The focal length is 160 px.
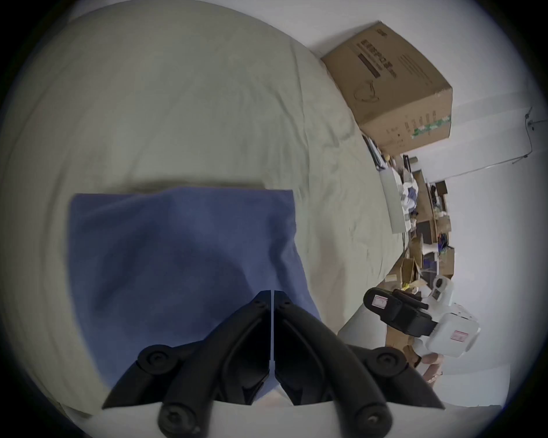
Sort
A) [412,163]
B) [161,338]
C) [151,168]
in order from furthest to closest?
1. [412,163]
2. [151,168]
3. [161,338]

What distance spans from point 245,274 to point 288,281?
0.055m

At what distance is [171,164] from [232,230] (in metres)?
0.090

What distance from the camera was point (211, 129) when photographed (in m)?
0.166

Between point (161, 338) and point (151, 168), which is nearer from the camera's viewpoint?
point (161, 338)

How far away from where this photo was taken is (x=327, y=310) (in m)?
0.233

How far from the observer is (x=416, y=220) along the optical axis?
101.5 cm

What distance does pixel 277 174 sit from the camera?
214 millimetres

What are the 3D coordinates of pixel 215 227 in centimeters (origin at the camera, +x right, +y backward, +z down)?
(-5.5, -14.9, 0.8)

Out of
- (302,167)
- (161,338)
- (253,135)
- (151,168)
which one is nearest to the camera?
(161,338)

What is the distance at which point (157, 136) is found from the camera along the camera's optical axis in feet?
0.415

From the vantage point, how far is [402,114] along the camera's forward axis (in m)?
0.455

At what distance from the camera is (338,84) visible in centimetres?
61.0

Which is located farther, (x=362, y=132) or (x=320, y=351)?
(x=362, y=132)

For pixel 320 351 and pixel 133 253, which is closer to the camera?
pixel 320 351

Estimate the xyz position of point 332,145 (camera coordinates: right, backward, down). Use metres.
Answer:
(0.133, -0.340, -0.168)

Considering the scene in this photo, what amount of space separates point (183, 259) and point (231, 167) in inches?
4.25

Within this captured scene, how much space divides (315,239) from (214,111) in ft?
0.744

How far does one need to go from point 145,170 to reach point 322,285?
26.7 centimetres

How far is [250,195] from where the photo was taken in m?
0.176

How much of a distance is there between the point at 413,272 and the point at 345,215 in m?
1.206

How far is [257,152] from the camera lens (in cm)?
20.0

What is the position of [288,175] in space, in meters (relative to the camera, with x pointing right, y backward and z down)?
(0.021, -0.228, -0.061)
